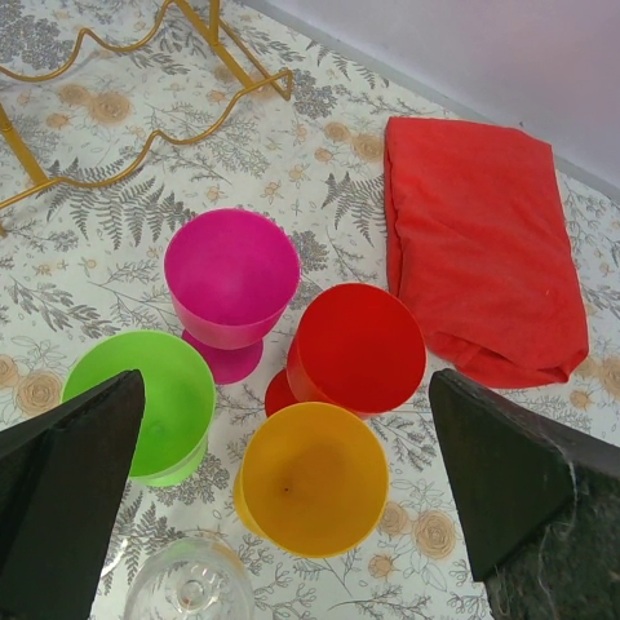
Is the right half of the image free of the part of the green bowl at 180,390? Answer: Yes.
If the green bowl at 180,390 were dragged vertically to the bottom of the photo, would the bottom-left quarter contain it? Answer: Yes.
